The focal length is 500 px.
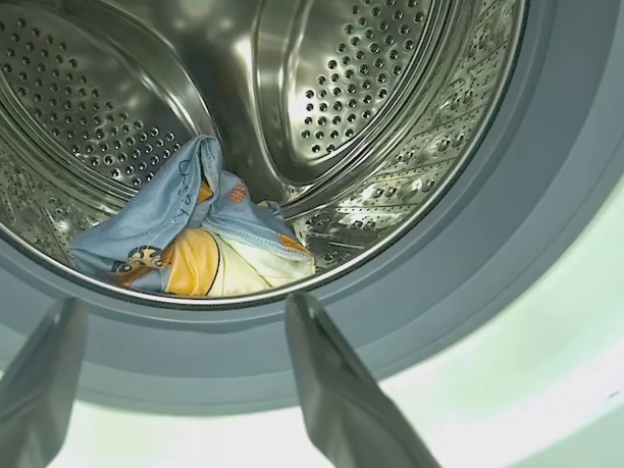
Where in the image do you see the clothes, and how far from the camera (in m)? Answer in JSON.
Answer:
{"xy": [190, 241], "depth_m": 0.323}

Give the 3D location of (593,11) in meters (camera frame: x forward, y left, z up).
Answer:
(0.180, -0.090, 0.073)

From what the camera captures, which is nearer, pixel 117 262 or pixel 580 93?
pixel 580 93

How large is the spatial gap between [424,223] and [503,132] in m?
0.057

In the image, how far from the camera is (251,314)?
0.277 m

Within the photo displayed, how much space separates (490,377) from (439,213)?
0.273 ft

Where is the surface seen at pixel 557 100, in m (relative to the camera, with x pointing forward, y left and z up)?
(0.201, -0.087, 0.049)

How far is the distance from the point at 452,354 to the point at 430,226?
6.0 cm

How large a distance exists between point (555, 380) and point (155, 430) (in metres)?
0.195

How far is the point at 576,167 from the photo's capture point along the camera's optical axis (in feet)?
0.664

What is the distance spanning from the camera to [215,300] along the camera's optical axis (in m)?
0.297

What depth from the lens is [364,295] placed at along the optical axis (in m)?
0.263

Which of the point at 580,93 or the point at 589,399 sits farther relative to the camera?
the point at 589,399

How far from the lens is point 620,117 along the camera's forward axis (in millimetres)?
192

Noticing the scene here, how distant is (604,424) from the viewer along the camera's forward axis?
0.272 m

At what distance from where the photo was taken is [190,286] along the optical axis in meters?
0.314

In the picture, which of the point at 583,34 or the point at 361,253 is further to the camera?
the point at 361,253

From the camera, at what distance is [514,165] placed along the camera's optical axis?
8.63 inches
